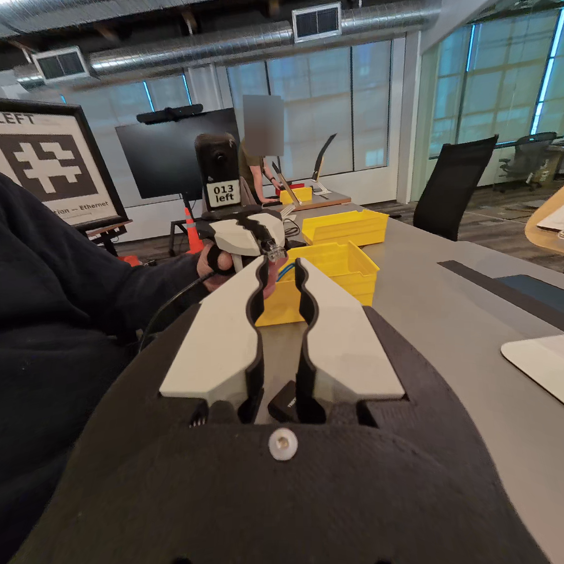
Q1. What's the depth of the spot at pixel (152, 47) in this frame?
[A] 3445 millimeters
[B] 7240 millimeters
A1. [A] 3445 millimeters

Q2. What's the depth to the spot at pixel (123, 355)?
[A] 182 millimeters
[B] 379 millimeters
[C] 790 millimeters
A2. [B] 379 millimeters

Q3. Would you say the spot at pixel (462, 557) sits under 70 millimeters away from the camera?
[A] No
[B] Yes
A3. [B] Yes

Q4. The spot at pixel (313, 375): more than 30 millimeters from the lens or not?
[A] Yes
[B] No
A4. [A] Yes

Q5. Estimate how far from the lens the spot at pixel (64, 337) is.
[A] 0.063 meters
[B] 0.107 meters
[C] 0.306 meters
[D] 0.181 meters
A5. [C] 0.306 meters

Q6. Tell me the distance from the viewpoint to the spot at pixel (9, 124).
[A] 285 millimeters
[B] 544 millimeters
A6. [B] 544 millimeters

